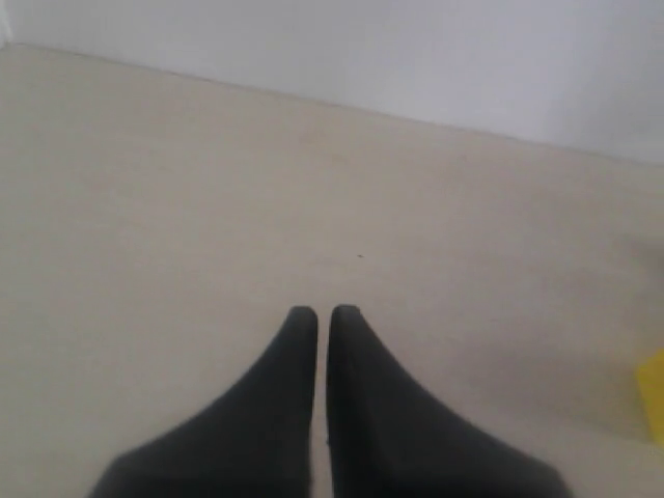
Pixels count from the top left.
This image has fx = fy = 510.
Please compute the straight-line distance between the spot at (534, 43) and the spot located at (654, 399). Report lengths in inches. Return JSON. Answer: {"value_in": 13.3}
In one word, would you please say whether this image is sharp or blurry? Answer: Blurry
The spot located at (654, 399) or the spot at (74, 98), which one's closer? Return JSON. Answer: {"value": "spot located at (654, 399)"}
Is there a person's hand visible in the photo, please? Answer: No, there isn't.
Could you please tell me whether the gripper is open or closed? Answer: The gripper looks closed or very nearly closed, with only a narrow gap between its fingers.
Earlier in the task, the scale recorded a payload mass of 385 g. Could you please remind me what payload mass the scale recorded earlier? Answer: The scale recorded a payload mass of 385 g.
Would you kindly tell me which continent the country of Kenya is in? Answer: Kenya is in Africa.
